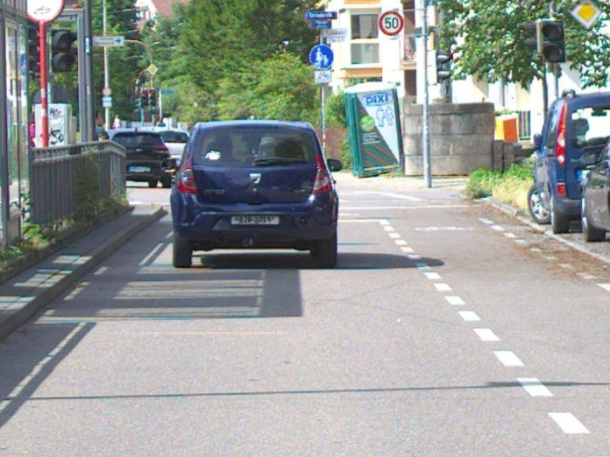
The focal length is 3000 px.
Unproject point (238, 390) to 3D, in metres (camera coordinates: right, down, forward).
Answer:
(-0.38, 0.91, 17.17)

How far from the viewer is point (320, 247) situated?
3044 cm

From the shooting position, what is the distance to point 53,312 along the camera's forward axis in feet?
73.7

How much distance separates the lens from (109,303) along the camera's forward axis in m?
24.8

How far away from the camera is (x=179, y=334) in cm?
2122

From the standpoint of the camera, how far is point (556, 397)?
1659cm

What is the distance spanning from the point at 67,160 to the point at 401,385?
14.6 m

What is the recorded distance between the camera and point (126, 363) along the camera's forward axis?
18812 millimetres

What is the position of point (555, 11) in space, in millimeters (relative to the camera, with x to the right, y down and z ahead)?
(4777, -4105, 57217)

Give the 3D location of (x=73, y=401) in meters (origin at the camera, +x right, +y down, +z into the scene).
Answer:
(-1.27, 0.94, 16.41)

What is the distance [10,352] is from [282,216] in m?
10.1

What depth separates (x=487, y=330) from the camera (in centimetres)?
2166

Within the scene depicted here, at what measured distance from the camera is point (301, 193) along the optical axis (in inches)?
1170

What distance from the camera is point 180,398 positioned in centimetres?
1654
